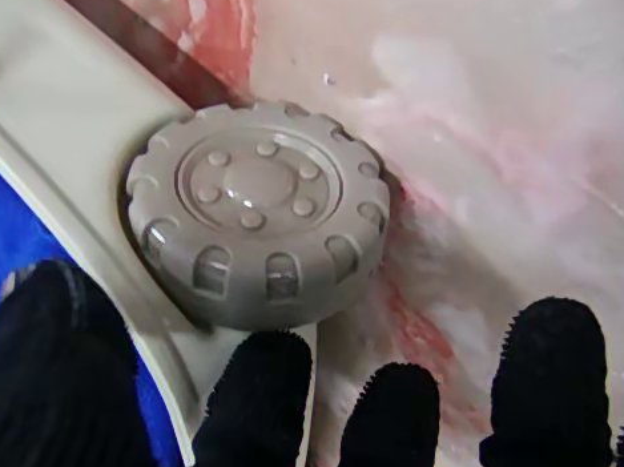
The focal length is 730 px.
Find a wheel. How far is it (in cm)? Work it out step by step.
Pixel: (256, 213)
Endpoints: (127, 225), (392, 208)
Apparent size = √((392 − 127)² + (225 − 208)²) = 266 px
True size ≈ 5.6 cm
Depth = focal length × true size ÷ apparent size = 730 × 5.6 ÷ 266 = 15.4 cm
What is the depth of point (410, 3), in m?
0.14
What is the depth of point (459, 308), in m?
0.18
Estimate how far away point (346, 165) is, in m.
0.16
